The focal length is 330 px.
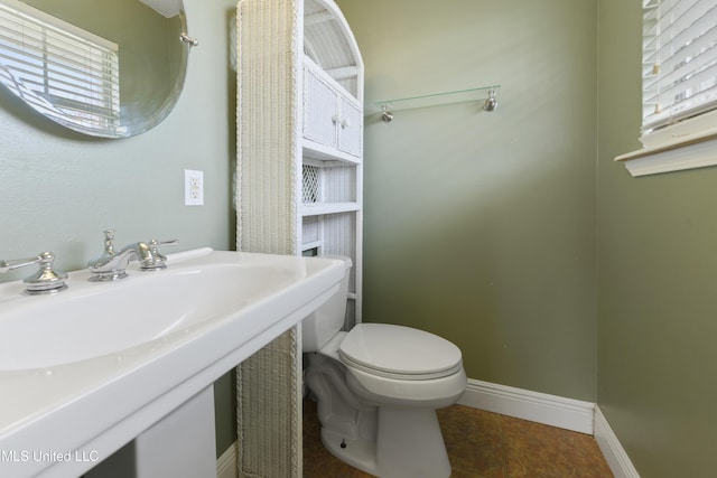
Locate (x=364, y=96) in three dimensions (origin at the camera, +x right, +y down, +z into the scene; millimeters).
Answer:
(32, -733, 1705)

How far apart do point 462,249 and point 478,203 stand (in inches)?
8.8

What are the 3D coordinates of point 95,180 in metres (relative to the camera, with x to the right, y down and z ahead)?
(-0.60, -0.13, 0.75)

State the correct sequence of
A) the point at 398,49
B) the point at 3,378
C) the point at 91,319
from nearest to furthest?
the point at 3,378 < the point at 91,319 < the point at 398,49

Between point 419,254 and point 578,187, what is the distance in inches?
28.5

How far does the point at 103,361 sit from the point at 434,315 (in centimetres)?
146

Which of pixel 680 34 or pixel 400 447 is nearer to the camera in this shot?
pixel 680 34

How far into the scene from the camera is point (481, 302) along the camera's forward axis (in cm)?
154

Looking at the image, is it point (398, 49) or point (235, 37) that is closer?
point (235, 37)

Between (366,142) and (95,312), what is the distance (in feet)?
4.50

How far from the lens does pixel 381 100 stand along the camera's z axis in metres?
1.66

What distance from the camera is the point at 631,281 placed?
3.60 feet

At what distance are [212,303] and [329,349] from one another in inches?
25.7

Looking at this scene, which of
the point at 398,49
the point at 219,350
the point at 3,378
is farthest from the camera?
the point at 398,49

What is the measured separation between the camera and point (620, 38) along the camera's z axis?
1.15 m

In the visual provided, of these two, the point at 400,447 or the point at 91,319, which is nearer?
the point at 91,319

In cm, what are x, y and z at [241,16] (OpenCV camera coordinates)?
(-38, -73, 108)

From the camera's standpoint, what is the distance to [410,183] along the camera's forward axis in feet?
5.32

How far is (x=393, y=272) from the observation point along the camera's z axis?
66.1 inches

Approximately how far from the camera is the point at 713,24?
77cm

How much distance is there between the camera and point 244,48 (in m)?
1.09

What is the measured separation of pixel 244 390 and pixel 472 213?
3.87ft

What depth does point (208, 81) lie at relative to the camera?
3.45 feet
